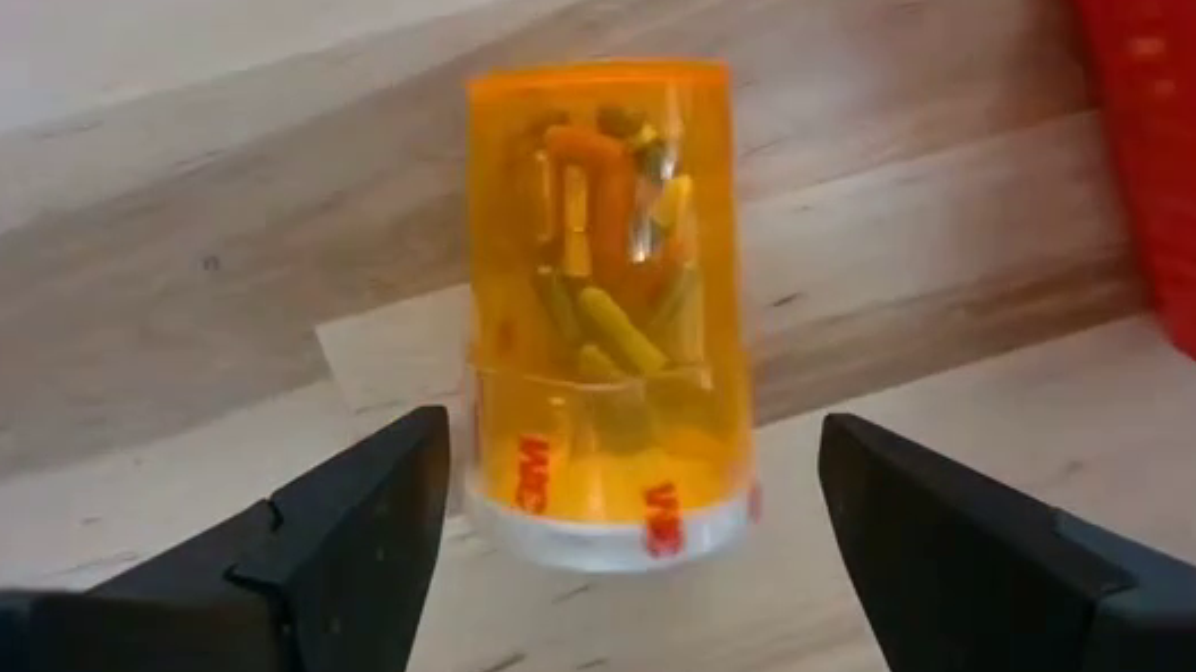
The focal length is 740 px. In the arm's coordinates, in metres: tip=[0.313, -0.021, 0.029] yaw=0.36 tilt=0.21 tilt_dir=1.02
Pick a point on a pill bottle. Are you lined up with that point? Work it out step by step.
Pill bottle: pixel (609, 303)
Spot straight below the gripper: (646, 450)
Offset right in the picture ≈ -0.007 m
Offset up in the picture ≈ 0.024 m
Picture right, in the arm's axes = (cos(yaw), sin(yaw)) = (cos(0.36), sin(0.36)) = (0.936, 0.352)
Picture up, in the arm's axes = (-sin(yaw), cos(yaw)) = (-0.352, 0.936)
Move = offset right * picture right + offset up * picture up = -0.007 * (0.936, 0.352) + 0.024 * (-0.352, 0.936) = (-0.015, 0.020) m
New position = tip + move = (0.313, -0.021) + (-0.015, 0.020) = (0.298, -0.001) m
Distance to move = sqrt((-0.015)^2 + 0.020^2) = 0.025 m
Lined up (within 0.02 m)? 0.025 >= 0.02, so no
